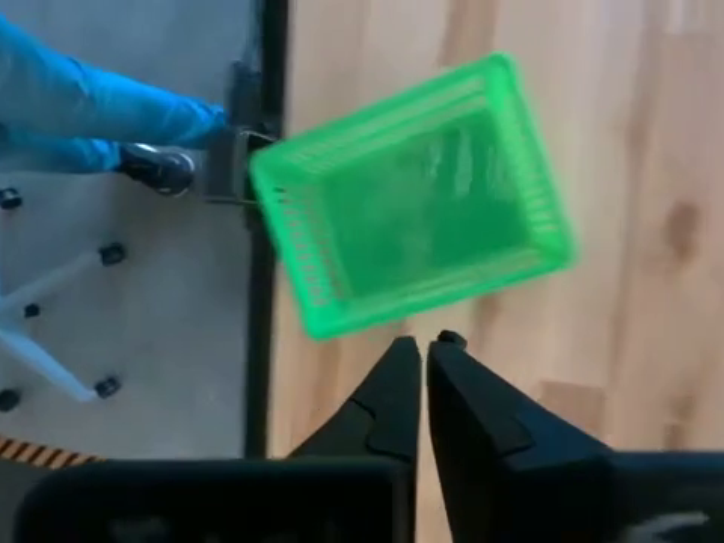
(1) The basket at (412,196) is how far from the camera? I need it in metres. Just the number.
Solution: 0.312
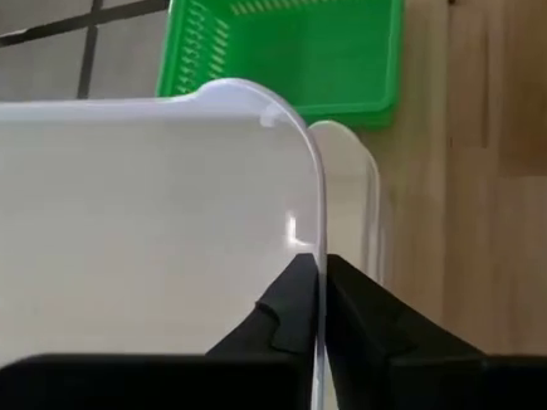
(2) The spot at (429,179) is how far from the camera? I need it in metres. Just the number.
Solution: 0.289
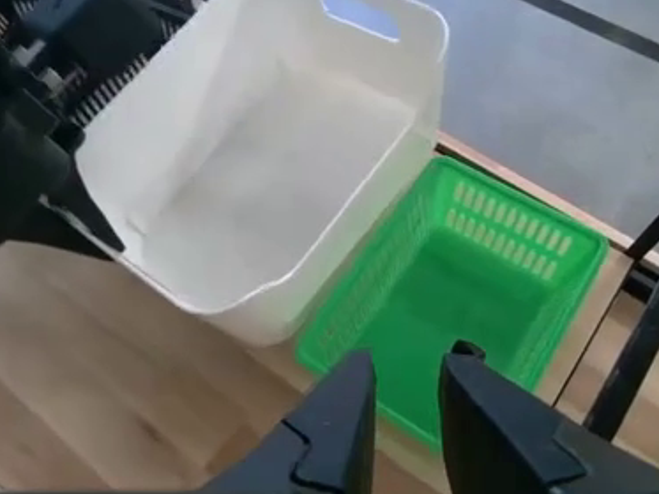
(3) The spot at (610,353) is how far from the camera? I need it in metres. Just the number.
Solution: 0.384
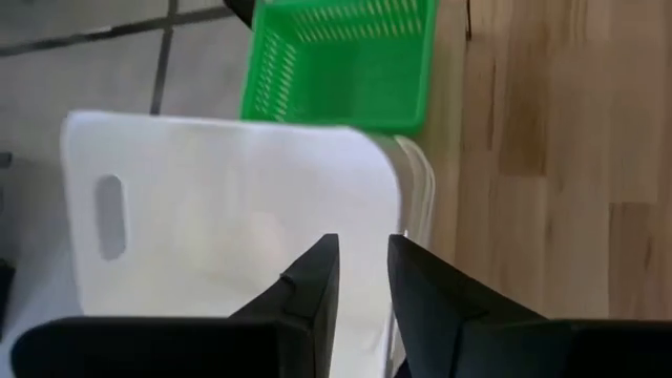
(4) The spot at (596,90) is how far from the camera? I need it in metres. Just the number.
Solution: 0.285
